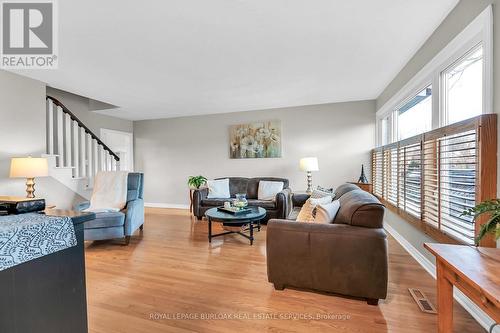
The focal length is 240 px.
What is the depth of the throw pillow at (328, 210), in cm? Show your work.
Endpoints: (315, 208), (339, 208)
True size ≈ 22.0 cm
Apparent size = 339 - 315 = 24 px
Distance = focal length × true size / apparent size = 240 × 22.0 / 24 = 220.0 cm
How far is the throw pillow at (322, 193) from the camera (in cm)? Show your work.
Endpoints: (311, 194), (334, 194)
True size ≈ 31.4 cm
Apparent size = 334 - 311 = 23 px
Distance = focal length × true size / apparent size = 240 × 31.4 / 23 = 327.7 cm
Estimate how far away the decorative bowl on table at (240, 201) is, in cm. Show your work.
Endpoints: (240, 193), (240, 208)
True size ≈ 22.4 cm
Apparent size = 208 - 193 = 15 px
Distance = focal length × true size / apparent size = 240 × 22.4 / 15 = 358.4 cm
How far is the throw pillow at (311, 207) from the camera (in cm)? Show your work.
Endpoints: (296, 220), (331, 196)
True size ≈ 46.8 cm
Apparent size = √((331 - 296)² + (220 - 196)²) = 42 px
Distance = focal length × true size / apparent size = 240 × 46.8 / 42 = 267.4 cm
